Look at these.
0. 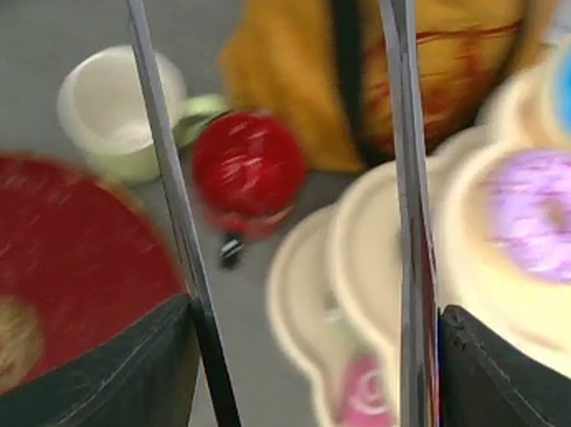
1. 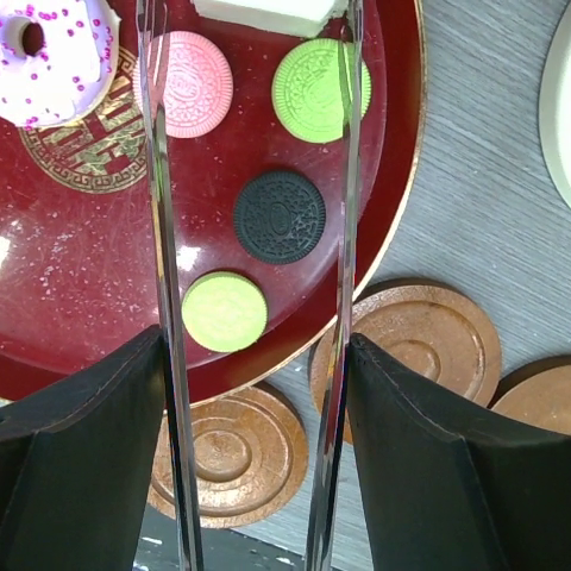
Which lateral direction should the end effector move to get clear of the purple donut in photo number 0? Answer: left
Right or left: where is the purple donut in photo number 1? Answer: left
